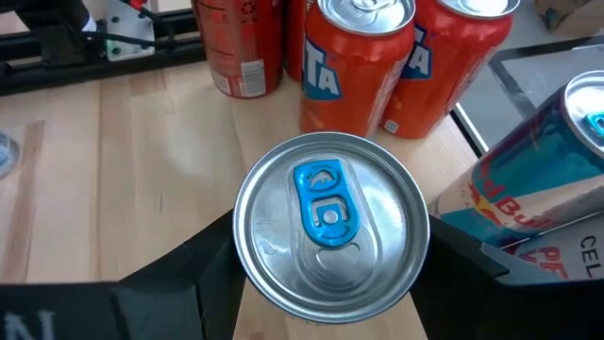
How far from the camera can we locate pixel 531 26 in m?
1.66

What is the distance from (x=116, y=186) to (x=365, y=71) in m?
0.25

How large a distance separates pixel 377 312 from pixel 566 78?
1.98 metres

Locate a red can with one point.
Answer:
(241, 47)

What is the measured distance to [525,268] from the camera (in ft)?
0.20

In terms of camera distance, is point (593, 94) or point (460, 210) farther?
point (460, 210)

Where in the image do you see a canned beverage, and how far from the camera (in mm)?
(330, 222), 80 mm

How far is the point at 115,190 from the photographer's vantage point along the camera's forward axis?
28.7cm

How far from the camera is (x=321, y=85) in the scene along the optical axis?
7.43 inches

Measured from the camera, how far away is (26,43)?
33.9cm

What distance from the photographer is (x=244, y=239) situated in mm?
80

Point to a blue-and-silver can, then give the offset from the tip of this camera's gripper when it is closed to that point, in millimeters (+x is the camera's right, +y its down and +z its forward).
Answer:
[528, 190], offset (99, -8, 35)

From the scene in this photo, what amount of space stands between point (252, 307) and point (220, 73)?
0.19m

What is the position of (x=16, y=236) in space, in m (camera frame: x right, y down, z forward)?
(-0.245, 0.060, 0.263)

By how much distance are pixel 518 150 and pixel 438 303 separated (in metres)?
0.11

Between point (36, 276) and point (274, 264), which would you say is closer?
point (274, 264)

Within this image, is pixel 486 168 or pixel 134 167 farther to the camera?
pixel 134 167

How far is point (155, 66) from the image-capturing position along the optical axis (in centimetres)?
35.2

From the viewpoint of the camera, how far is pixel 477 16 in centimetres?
16.6

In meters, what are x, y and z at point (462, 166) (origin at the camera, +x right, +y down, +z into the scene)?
(0.140, -0.001, 0.261)
